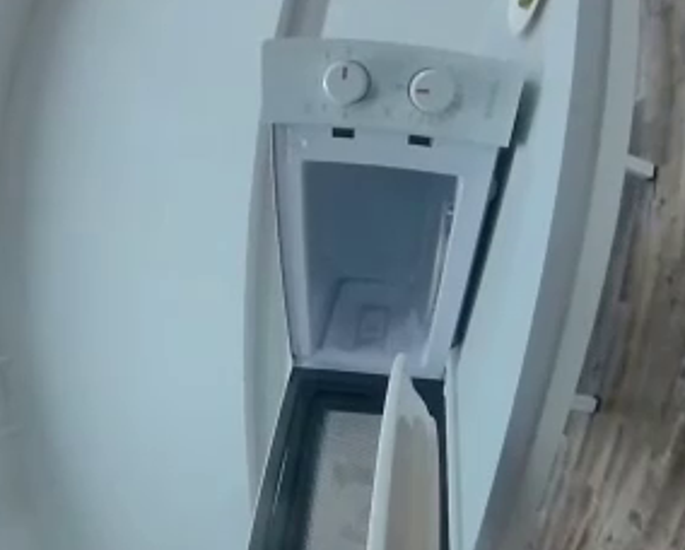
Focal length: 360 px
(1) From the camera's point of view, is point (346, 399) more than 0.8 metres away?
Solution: no
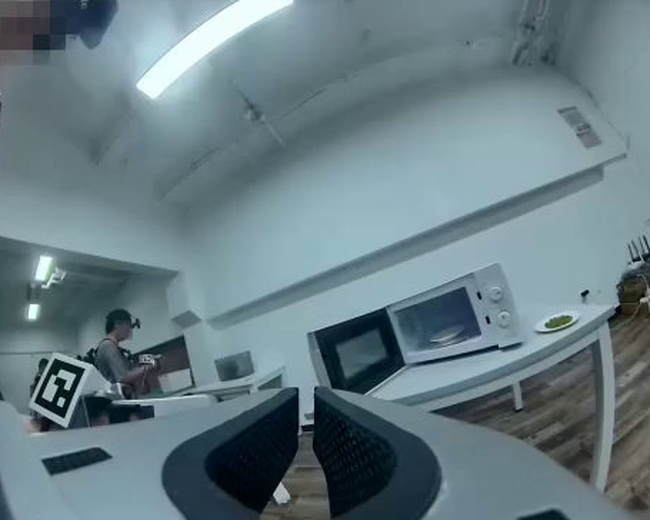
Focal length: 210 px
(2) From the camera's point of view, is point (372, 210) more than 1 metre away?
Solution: yes
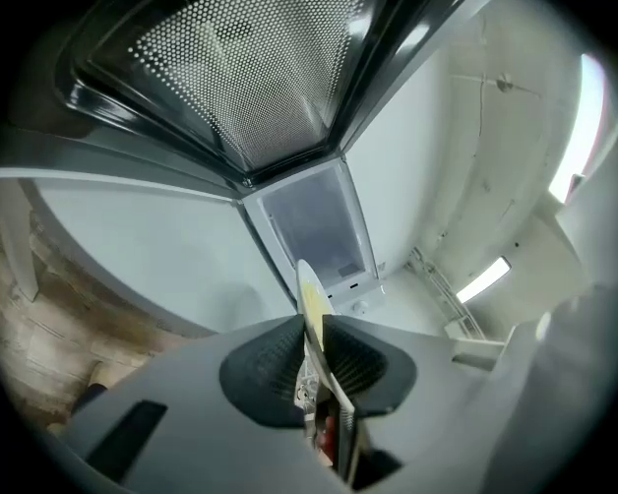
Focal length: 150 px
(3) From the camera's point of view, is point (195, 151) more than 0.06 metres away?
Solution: yes
